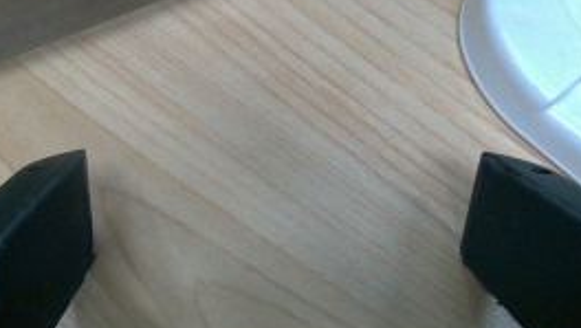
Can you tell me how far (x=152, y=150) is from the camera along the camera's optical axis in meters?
0.11

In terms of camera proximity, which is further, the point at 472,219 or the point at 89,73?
the point at 89,73

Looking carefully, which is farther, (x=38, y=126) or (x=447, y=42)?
(x=447, y=42)

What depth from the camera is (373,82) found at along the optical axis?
125 millimetres

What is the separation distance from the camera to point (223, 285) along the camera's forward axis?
97mm

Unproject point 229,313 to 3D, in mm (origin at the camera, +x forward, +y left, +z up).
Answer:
(95, 12, -30)

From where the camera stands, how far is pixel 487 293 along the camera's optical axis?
0.10 meters

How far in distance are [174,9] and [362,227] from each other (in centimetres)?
7.8

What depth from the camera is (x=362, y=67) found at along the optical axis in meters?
0.13

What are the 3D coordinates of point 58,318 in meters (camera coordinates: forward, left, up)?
(0.073, 0.037, -0.025)

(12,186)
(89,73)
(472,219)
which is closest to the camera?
(12,186)

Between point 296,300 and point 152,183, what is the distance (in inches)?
1.59

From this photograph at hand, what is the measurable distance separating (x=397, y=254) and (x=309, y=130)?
0.03 meters

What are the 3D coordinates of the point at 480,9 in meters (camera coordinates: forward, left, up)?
(0.127, -0.048, 0.039)

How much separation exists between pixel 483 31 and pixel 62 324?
118 mm

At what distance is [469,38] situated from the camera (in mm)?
130

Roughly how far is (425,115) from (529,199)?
4.6cm

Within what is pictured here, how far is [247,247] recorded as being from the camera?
0.333ft

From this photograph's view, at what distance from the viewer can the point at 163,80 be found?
4.68 inches

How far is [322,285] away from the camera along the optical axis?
0.328 feet

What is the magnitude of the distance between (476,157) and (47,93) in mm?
105

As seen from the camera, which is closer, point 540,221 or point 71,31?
point 540,221

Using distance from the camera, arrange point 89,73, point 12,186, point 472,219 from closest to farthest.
1. point 12,186
2. point 472,219
3. point 89,73
